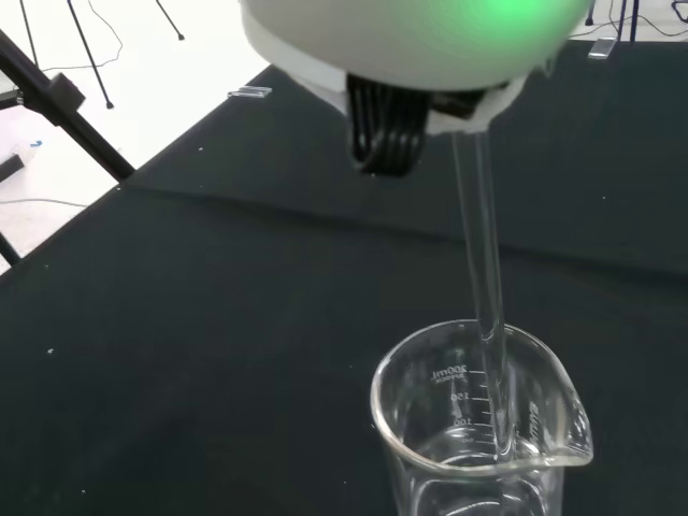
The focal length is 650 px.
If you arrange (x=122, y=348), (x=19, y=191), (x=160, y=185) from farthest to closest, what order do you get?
(x=19, y=191) > (x=160, y=185) > (x=122, y=348)

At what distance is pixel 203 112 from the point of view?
234.5 cm

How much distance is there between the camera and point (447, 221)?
18.15 inches

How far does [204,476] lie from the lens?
331 mm

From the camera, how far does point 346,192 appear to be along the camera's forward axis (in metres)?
0.513

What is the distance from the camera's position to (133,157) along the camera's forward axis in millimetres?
2169

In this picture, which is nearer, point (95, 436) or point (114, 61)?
point (95, 436)

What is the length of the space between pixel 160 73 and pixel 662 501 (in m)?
2.735

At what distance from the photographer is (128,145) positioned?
2254 mm

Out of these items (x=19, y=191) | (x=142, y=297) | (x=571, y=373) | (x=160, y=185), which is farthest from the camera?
(x=19, y=191)

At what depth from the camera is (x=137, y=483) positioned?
335 mm

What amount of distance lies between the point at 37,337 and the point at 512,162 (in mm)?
361

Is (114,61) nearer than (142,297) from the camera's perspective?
No

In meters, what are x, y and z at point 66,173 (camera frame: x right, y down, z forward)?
(-0.923, -0.282, 2.177)

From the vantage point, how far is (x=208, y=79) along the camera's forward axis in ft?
8.472

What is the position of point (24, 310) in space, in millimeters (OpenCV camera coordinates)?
(-226, 36, 465)

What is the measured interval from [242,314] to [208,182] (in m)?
0.181

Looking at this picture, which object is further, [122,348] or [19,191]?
[19,191]

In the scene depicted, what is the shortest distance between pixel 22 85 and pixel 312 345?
1.193ft

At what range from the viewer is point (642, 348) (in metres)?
0.347

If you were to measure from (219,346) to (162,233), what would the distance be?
147mm

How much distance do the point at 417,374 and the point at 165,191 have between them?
0.374 meters

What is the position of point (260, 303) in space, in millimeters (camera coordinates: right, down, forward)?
(-56, 29, 427)
